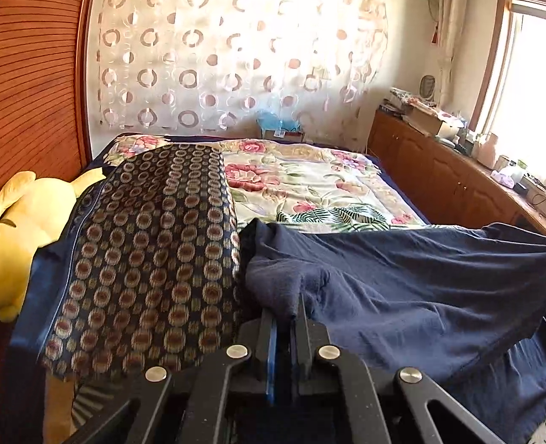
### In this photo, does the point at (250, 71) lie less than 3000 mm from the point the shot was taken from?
Yep.

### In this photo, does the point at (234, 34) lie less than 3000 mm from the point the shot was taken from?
Yep.

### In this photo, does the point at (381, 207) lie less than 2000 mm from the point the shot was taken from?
Yep.

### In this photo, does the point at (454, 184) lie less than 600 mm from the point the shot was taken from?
Nope.

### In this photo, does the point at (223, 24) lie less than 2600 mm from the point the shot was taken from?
Yep.

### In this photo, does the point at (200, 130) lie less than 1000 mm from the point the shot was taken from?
Nope.

